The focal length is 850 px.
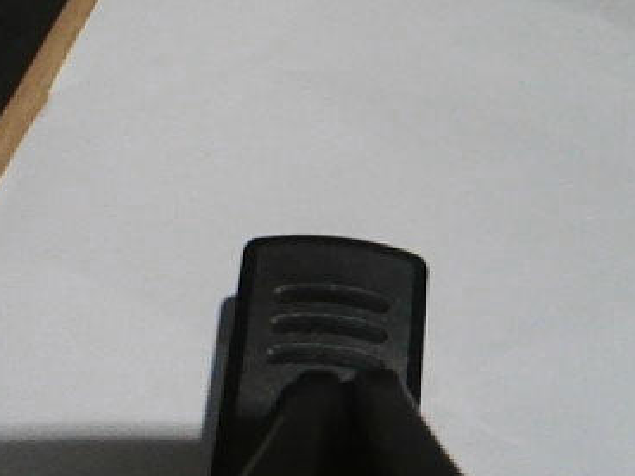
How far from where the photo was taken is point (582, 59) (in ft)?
0.752

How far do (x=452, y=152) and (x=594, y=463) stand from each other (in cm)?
8.2

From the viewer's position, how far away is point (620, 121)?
22.2 centimetres

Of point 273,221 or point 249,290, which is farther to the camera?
point 273,221

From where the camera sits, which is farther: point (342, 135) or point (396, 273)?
point (342, 135)

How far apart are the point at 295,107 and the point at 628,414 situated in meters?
0.111

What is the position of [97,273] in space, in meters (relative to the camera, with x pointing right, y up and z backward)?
(-0.053, -0.009, -0.209)

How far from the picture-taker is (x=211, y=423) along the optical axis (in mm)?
192

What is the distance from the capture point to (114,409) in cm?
19.4

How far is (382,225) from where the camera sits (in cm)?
21.2

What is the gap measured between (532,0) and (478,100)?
36 mm

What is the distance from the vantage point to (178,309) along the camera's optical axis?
204mm

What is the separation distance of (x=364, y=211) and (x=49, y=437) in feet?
0.292

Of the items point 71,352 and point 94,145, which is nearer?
point 71,352

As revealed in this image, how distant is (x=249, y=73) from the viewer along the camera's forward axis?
22.9 centimetres

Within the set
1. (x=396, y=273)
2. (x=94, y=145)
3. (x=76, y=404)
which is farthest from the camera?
(x=94, y=145)

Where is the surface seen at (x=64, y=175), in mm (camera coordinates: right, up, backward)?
(-63, 16, -218)

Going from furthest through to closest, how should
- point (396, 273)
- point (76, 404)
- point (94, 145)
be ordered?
point (94, 145), point (76, 404), point (396, 273)

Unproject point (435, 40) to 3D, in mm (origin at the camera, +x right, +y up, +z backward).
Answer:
(32, 54, -232)

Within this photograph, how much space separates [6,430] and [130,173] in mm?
67

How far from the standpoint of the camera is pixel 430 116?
0.223m

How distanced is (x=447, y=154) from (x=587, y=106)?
4.0 centimetres

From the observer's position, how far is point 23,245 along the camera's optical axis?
0.211 meters
